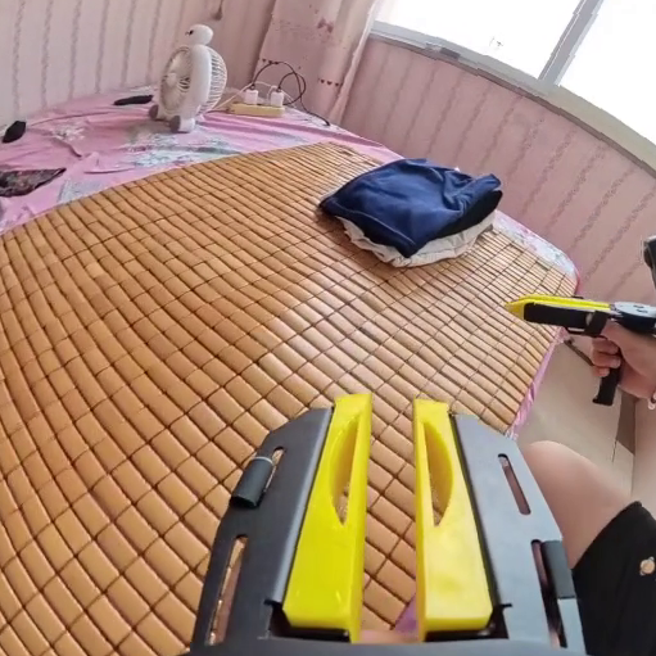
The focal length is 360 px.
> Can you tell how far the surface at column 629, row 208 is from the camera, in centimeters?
105.9 centimeters
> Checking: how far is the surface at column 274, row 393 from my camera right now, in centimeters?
39.2 centimeters
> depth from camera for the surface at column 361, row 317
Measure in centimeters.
50.7 centimeters
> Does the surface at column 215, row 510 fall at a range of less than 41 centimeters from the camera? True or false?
true
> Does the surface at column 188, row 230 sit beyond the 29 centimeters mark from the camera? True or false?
true
